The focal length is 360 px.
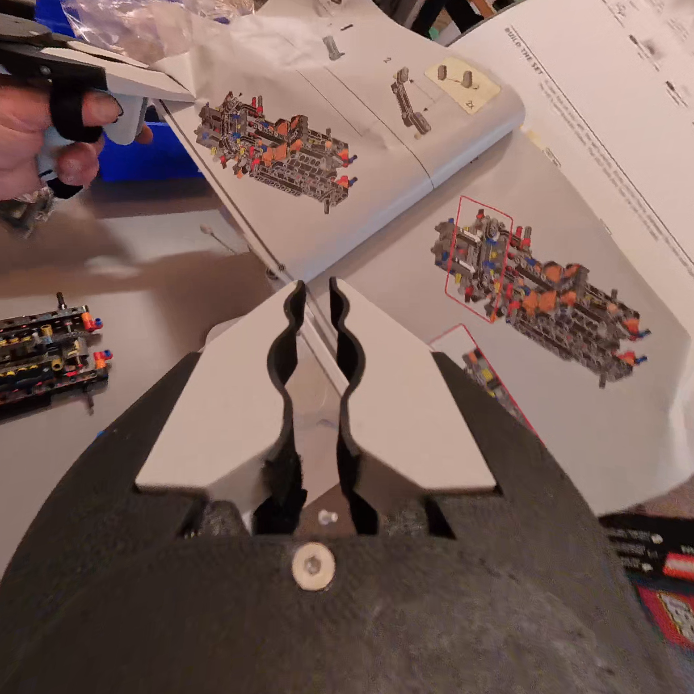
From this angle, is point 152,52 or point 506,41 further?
point 152,52

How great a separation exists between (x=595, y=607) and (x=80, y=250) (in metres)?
0.47

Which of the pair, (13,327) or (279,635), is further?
(13,327)

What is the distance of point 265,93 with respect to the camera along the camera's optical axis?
0.26m

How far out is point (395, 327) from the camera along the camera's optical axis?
0.348 feet

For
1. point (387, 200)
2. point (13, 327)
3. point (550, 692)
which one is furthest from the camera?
point (13, 327)

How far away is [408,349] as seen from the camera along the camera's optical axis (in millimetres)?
98

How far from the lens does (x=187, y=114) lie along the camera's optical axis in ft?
0.89

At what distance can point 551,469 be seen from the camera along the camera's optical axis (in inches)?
2.85

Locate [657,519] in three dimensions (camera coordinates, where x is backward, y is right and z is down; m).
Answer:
(-0.335, 0.253, 0.138)

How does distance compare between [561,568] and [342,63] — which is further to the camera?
[342,63]

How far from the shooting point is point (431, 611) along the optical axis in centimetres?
4.9

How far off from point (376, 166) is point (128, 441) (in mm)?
229

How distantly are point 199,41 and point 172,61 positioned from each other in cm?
9.1

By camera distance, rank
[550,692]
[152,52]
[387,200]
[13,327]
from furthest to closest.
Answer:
[152,52], [13,327], [387,200], [550,692]

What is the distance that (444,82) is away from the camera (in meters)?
0.23

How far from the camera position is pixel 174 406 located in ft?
0.25

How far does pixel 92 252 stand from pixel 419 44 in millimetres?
374

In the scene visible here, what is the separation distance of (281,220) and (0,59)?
21.6cm

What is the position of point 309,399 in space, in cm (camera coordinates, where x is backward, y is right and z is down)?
(-43.7, -4.8, 5.9)

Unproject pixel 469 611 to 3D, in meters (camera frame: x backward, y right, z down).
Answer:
(-0.050, 0.015, 0.033)

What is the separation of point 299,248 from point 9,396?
27.5 cm

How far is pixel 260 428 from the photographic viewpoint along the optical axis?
2.92 inches
